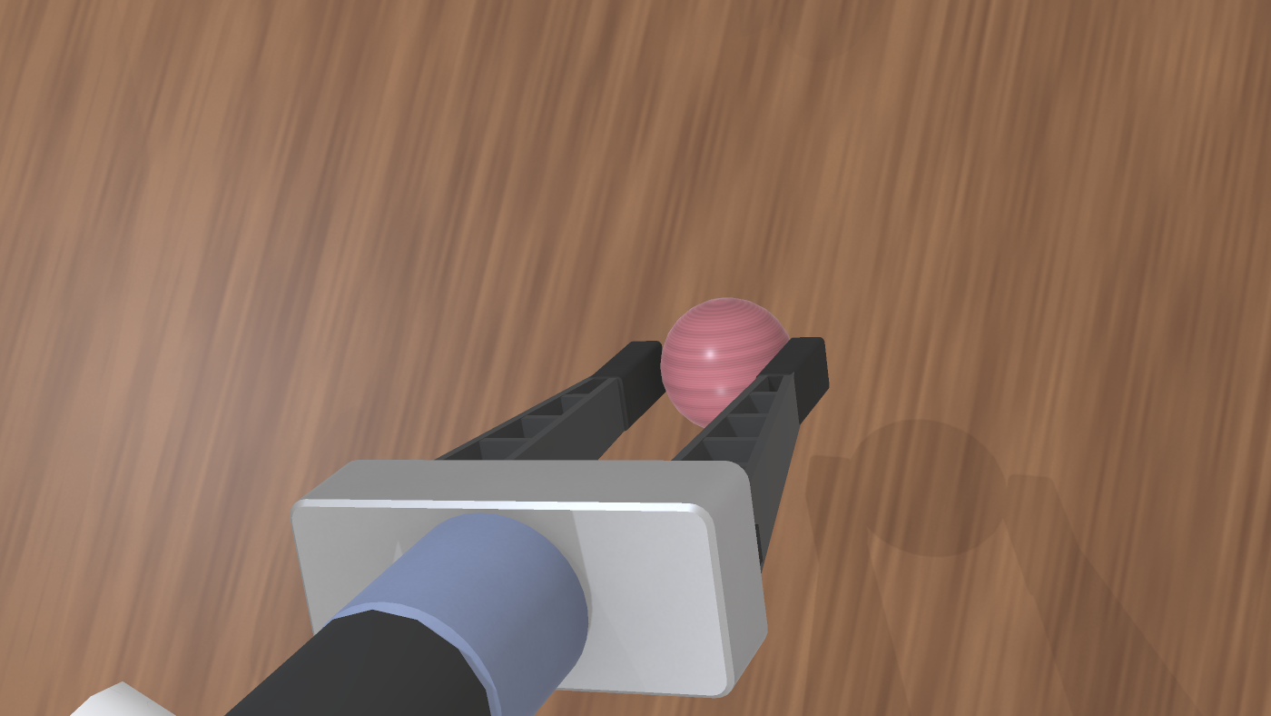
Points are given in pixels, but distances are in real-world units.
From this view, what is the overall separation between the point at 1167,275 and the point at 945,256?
7.5cm

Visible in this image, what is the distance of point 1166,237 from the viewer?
2.112 feet

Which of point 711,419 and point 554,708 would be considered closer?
point 711,419

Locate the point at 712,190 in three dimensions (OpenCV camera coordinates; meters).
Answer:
(0.026, -0.058, 0.648)

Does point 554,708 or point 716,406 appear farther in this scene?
point 554,708

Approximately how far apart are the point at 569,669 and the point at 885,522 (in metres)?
0.268

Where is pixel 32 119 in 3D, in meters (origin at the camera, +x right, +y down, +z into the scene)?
(-0.210, -0.083, 0.655)

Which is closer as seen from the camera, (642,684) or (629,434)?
(642,684)

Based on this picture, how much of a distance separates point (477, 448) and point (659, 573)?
0.098m

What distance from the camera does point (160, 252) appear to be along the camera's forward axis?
0.646 meters

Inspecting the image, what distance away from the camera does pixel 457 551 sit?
362 mm

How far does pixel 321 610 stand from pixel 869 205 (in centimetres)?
30.2

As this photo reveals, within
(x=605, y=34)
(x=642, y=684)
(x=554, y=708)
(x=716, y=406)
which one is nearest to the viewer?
(x=642, y=684)

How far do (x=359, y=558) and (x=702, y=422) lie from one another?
143 mm

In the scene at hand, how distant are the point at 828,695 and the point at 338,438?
0.184 m

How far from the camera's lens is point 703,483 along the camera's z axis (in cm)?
37.6

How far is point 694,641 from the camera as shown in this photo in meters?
0.375

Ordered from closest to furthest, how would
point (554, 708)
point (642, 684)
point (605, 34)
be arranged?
point (642, 684)
point (554, 708)
point (605, 34)

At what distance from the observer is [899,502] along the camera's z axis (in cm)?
62.8

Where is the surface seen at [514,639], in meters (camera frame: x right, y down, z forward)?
(-0.023, 0.052, 0.350)

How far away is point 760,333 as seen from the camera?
19.99 inches

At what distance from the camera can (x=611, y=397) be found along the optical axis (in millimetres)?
495

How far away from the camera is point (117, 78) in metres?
0.658
